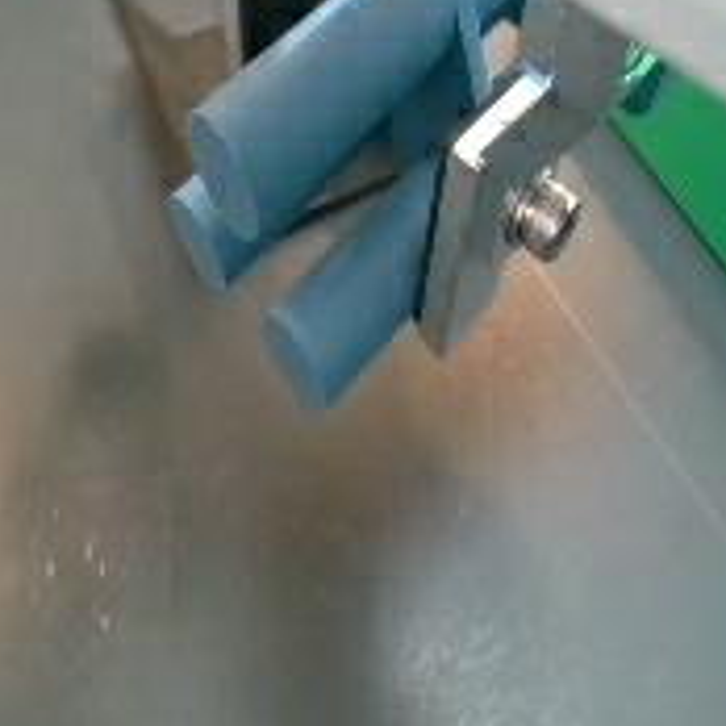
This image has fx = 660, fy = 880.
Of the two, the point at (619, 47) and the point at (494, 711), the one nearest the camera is the point at (619, 47).
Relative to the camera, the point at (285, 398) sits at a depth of 24.4 centimetres.
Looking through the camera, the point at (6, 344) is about 24.6 centimetres away.
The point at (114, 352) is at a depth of 24.8 centimetres.
